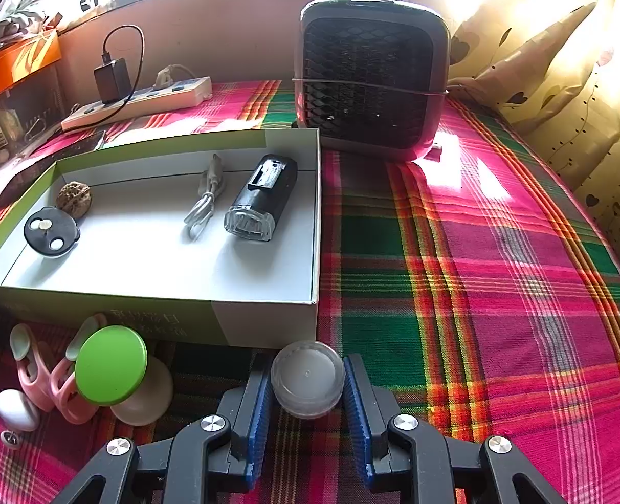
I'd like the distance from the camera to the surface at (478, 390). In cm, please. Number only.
11.4
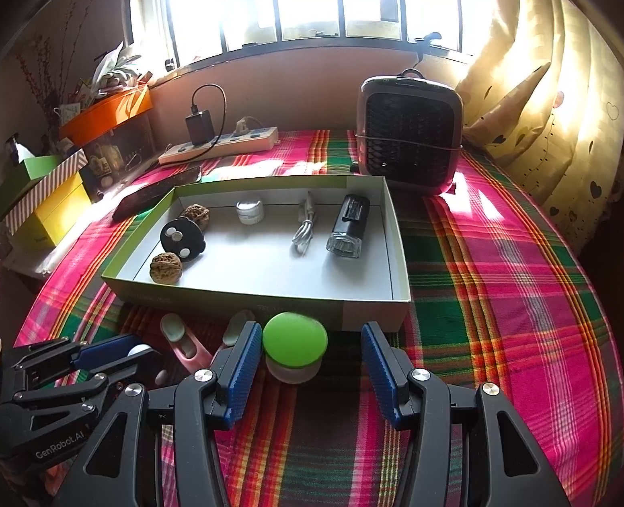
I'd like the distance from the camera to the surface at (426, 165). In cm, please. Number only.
23.0
